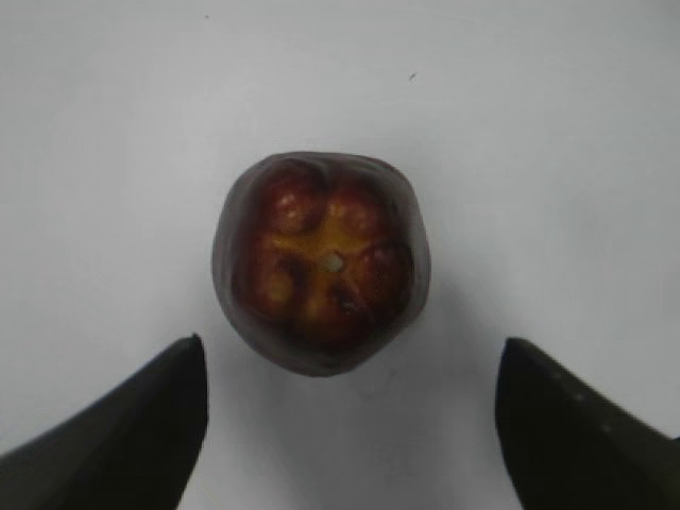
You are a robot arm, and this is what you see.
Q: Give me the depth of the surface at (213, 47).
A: 179 millimeters
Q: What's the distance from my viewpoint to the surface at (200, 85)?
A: 181 millimeters
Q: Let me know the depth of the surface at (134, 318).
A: 180 millimeters
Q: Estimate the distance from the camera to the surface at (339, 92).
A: 183 millimeters
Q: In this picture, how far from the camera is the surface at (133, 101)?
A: 179 millimeters
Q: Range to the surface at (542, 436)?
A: 99 millimeters
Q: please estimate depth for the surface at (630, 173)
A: 191 millimeters
